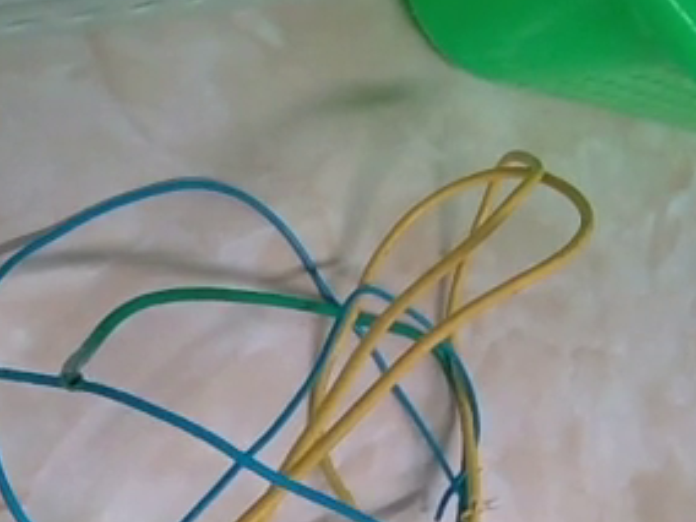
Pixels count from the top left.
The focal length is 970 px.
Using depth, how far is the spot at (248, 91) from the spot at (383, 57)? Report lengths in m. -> 0.051 metres
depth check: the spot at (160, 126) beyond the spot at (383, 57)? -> No
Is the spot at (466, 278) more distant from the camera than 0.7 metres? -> No
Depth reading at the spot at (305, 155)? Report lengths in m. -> 0.258 metres
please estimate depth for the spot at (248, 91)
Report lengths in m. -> 0.249 metres
